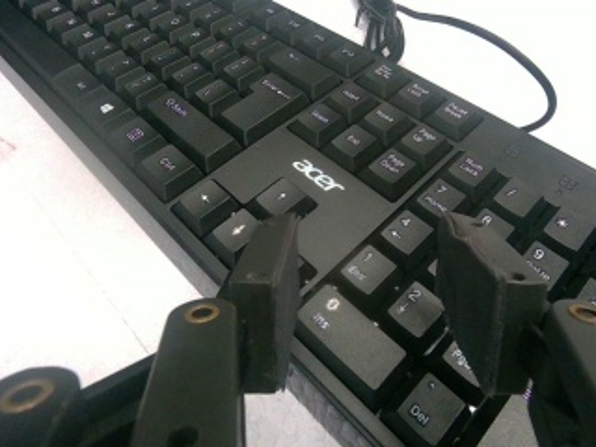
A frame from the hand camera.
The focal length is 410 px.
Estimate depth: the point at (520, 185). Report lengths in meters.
Around 0.136 meters
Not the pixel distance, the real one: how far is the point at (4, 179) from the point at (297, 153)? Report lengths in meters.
Around 0.129 meters
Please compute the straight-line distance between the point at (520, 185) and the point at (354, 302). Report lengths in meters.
Around 0.073 meters
